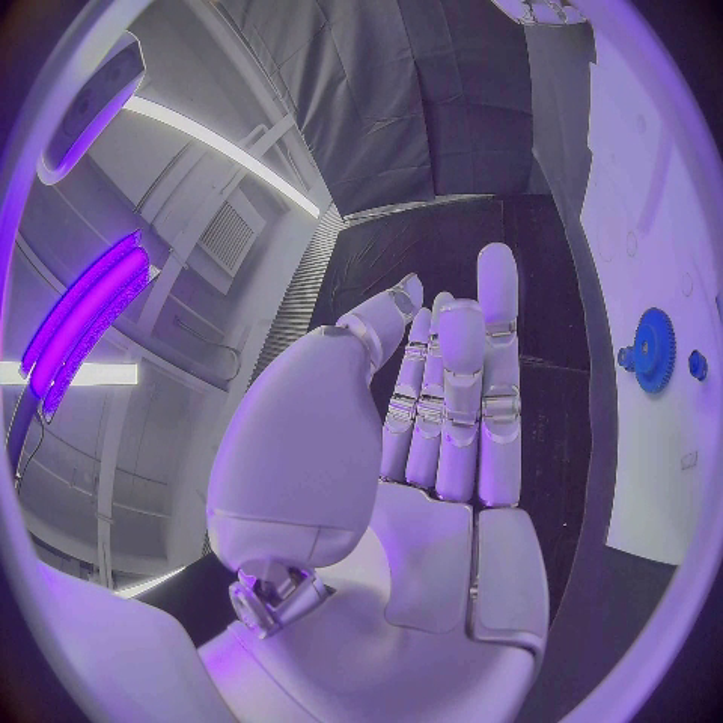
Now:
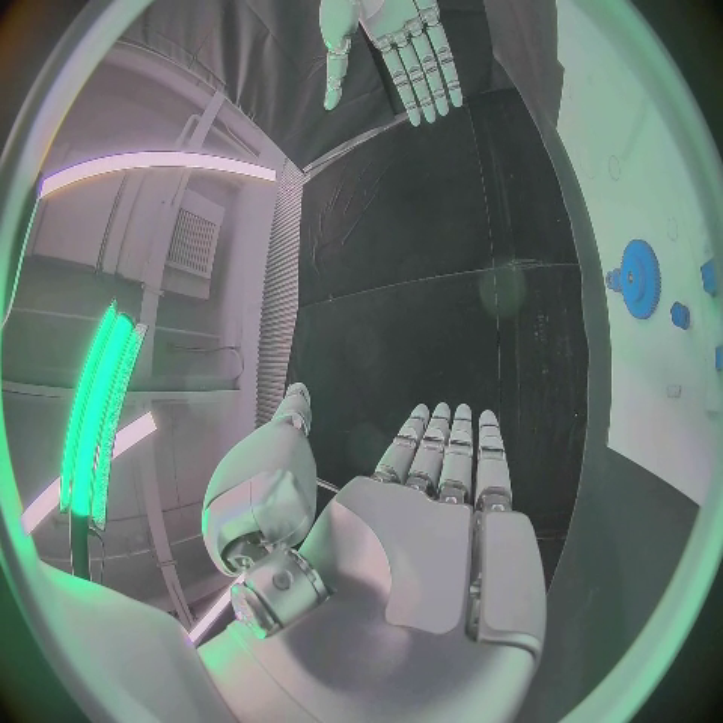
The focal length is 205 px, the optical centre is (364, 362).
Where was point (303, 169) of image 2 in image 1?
[343, 217]
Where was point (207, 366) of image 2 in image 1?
[204, 356]
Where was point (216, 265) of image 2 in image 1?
[242, 269]
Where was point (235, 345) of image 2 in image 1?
[237, 349]
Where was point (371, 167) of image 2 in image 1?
[403, 235]
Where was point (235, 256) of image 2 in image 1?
[262, 270]
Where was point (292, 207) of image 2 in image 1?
[325, 246]
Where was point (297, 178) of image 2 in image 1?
[336, 223]
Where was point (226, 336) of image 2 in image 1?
[231, 337]
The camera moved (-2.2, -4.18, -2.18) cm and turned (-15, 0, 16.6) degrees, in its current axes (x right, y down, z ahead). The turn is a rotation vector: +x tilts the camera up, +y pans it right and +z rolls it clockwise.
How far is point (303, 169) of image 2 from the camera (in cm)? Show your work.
Same point in image 1: (343, 217)
Lens distortion: too large to triangulate
Depth ≈ 104.2 cm
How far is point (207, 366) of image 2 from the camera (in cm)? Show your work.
Same point in image 1: (204, 356)
Lens distortion: too large to triangulate
Depth ≈ 121.7 cm
